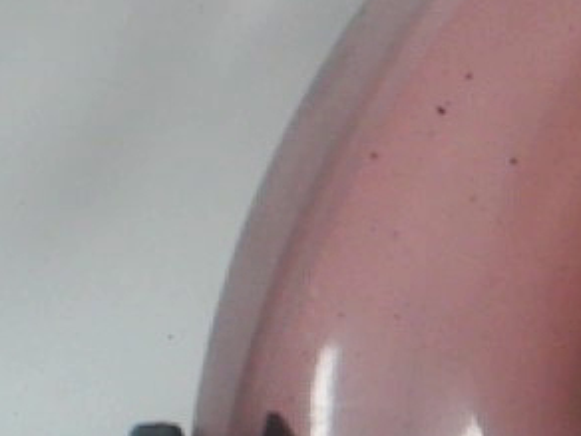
[request] Is the point at (548, 168) nearer the camera than the point at (166, 210), or is it the reverse? Use a full sentence.
[reply] In the comparison between the point at (548, 168) and the point at (166, 210), the closer to the camera is the point at (548, 168).
[request] Depth of the pink round plate at (446, 291) from the viewer? Give it in m. Use a full sentence.
[reply] Relative to the camera, the pink round plate at (446, 291) sits at a depth of 0.140 m.
[request] Where along the depth axis is the point at (536, 198), counting from the camera? Give it in m. Use a full sentence.
[reply] By my estimate, the point at (536, 198) is 0.144 m from the camera.
